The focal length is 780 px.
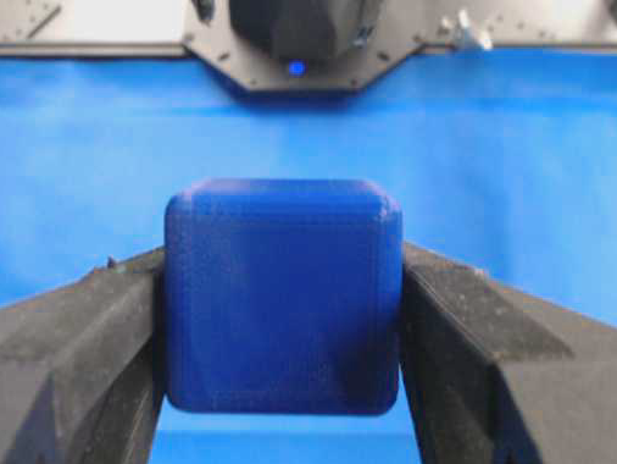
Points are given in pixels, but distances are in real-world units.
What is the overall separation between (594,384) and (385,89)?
0.55 meters

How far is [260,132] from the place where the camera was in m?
0.60

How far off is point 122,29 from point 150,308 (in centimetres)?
59.0

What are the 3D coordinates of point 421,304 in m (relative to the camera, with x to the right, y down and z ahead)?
(0.019, 0.012, 0.134)

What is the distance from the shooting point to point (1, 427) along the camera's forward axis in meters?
0.09

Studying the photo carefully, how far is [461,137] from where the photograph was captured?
60.2cm

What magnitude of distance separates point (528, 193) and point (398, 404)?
19.8 centimetres

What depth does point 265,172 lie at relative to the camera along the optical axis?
576 millimetres

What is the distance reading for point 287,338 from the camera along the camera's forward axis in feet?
0.45

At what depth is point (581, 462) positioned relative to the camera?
0.286ft

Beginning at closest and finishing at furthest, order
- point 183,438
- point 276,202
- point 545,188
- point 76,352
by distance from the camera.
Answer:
point 76,352, point 276,202, point 183,438, point 545,188

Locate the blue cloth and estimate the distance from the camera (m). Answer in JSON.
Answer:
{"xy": [533, 175], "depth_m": 0.580}

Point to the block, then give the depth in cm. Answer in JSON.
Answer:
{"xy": [283, 296], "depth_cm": 13.6}

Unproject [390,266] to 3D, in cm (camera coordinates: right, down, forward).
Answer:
(1.4, 0.6, 13.6)

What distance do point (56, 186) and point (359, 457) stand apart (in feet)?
0.97

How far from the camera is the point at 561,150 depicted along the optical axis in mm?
596

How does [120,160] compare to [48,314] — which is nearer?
[48,314]

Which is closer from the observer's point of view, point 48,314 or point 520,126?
point 48,314

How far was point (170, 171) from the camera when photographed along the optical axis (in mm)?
577
